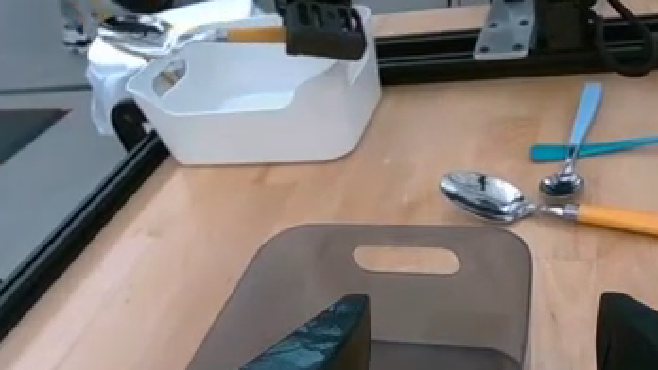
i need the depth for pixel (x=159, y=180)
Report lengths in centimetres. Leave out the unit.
58.1
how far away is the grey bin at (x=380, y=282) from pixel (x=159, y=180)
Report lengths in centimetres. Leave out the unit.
31.6
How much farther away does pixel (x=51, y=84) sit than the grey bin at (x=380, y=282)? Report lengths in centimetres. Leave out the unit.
328.0
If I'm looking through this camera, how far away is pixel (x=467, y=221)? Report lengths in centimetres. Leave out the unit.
41.9
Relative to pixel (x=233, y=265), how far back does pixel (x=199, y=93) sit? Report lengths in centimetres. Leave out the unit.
17.9
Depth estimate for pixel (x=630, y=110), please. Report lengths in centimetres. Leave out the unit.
47.2
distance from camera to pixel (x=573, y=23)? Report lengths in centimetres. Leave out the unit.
52.6
